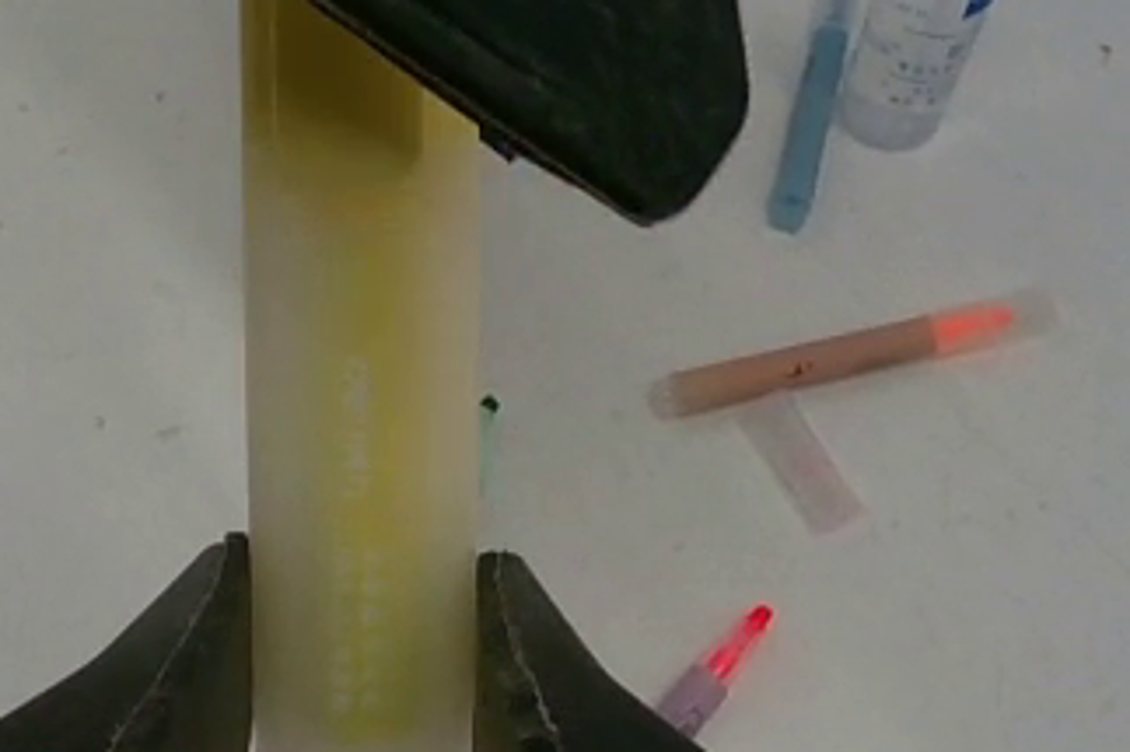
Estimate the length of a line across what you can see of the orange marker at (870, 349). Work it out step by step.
True size ≈ 12.0 cm
Edges: (651, 400), (1050, 309)
Size in pixels = √((1050 − 651)² + (400 − 309)²) = 409 px
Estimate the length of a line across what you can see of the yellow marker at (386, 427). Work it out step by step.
True size ≈ 2.2 cm
Edges: (251, 429), (478, 426)
Size in pixels = √((478 − 251)² + (429 − 426)²) = 227 px
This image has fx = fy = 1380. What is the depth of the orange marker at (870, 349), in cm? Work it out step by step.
Depth = focal length × true size ÷ size in pixels = 1380 × 12.0 ÷ 409 = 40.5 cm
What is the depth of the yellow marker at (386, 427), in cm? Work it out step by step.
Depth = focal length × true size ÷ size in pixels = 1380 × 2.2 ÷ 227 = 13.4 cm
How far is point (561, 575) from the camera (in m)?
0.352
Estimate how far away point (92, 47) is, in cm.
45.0
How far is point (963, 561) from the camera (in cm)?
35.4
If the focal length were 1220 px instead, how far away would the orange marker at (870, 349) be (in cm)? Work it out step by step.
Depth = focal length × true size ÷ size in pixels = 1220 × 12.0 ÷ 409 = 35.8 cm
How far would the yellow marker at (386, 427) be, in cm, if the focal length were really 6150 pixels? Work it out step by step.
Depth = focal length × true size ÷ size in pixels = 6150 × 2.2 ÷ 227 = 59.6 cm
